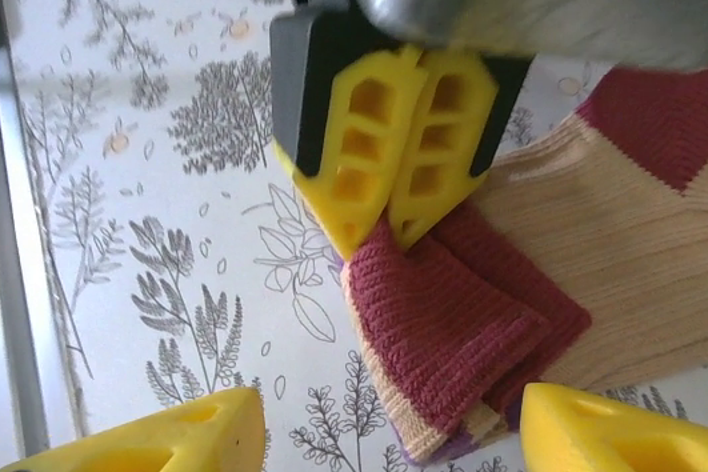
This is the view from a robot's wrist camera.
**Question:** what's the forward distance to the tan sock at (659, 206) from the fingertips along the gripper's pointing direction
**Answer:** 8.4 cm

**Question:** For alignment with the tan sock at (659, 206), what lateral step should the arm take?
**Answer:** 8.9 cm to the right

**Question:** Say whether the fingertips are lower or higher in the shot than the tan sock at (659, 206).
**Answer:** lower

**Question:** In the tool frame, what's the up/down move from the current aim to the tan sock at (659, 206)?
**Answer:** 0.2 cm up

